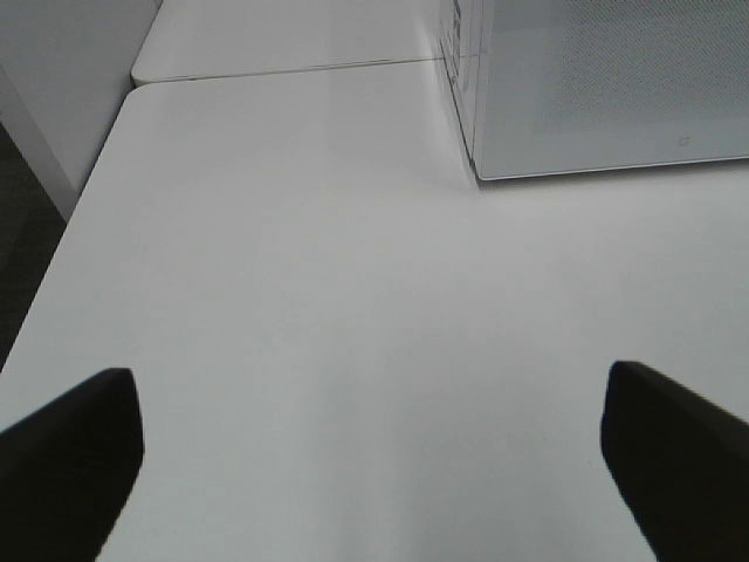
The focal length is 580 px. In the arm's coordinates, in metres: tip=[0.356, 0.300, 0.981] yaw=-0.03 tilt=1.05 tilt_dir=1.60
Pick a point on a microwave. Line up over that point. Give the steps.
Microwave: pixel (568, 87)
Where the gripper would land: below the image
Error right in the image ≈ 0.134 m
Error up in the image ≈ 0.321 m
Image right, in the arm's axes = (cos(yaw), sin(yaw)) = (cos(-0.03), sin(-0.03)) = (1.000, -0.030)
Image up, in the arm's axes = (-sin(yaw), cos(yaw)) = (0.030, 1.000)
Move = error right × image right + error up × image up = 0.134 × (1.000, -0.030) + 0.321 × (0.030, 1.000) = (0.144, 0.317) m
Goal = tip + move = (0.356, 0.300) + (0.144, 0.317) = (0.500, 0.617) m
Distance to move = √(0.144² + 0.317²) = 0.348 m
Lined up before the move (within 0.02 m)? 0.348 ≥ 0.02, so no
